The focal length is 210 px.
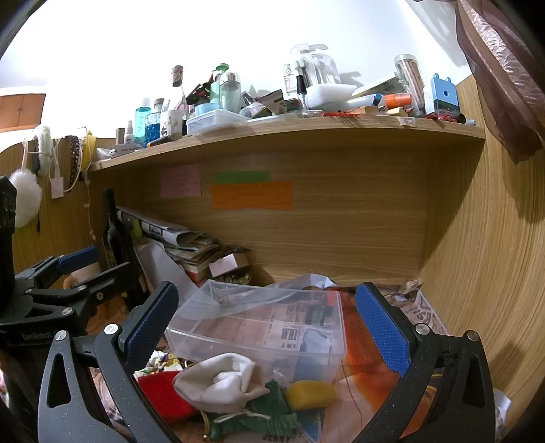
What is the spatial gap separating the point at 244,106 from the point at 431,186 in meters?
0.420

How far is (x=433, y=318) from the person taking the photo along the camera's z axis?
0.279 meters

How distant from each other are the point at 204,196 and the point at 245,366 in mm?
432

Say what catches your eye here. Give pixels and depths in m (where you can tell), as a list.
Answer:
- wood panel wall (477, 256)
- clear plastic bin (259, 327)
- yellow sponge (310, 394): 0.169 m
- white drawstring pouch (218, 382): 0.168 m

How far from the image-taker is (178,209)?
559mm

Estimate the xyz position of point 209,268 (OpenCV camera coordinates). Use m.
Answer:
(-0.140, 0.103, 0.491)

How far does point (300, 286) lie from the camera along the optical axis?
47.5 cm

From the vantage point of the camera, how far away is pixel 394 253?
41.4 cm

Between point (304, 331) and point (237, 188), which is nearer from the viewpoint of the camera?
point (304, 331)

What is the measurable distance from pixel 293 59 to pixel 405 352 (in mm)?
483

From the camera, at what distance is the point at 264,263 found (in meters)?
0.519

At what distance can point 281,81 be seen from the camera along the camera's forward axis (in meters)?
0.385

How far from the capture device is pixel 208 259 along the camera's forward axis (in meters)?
0.487

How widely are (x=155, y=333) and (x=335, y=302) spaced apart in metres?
0.329

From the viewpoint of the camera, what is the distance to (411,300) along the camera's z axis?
38.9cm

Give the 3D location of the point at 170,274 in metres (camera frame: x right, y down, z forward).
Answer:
(-0.218, 0.110, 0.429)

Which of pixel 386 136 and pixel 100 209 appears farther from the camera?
pixel 100 209
